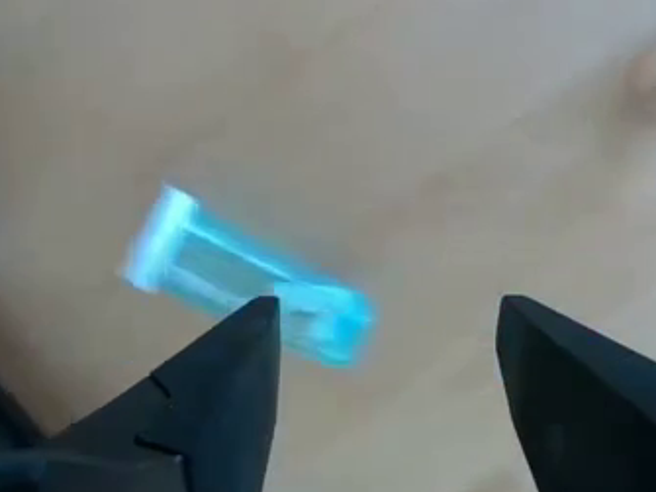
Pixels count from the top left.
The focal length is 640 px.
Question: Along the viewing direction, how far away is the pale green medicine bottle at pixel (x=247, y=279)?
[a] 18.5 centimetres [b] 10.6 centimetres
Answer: a

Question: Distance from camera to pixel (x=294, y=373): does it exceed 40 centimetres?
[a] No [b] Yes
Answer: a

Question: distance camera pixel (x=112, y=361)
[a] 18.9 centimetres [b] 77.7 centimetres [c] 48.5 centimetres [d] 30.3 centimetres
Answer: a

